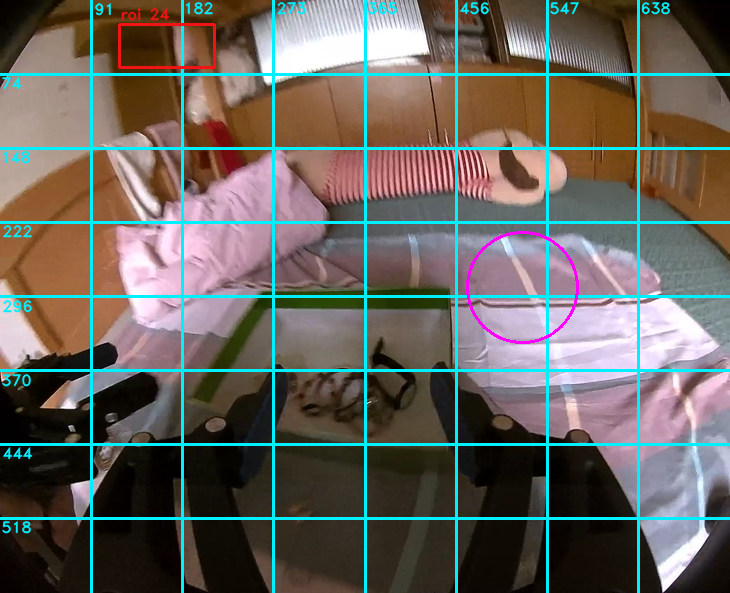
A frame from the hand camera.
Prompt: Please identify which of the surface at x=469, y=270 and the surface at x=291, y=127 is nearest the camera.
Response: the surface at x=469, y=270

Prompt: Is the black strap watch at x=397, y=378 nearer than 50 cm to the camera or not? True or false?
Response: true

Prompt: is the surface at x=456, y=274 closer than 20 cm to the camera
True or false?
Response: false

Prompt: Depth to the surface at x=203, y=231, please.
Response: 55.9 cm

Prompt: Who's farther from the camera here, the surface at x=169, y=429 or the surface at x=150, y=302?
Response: the surface at x=150, y=302

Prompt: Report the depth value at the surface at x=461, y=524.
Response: 17.7 cm

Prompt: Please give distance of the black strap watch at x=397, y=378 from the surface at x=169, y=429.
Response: 32.6 cm

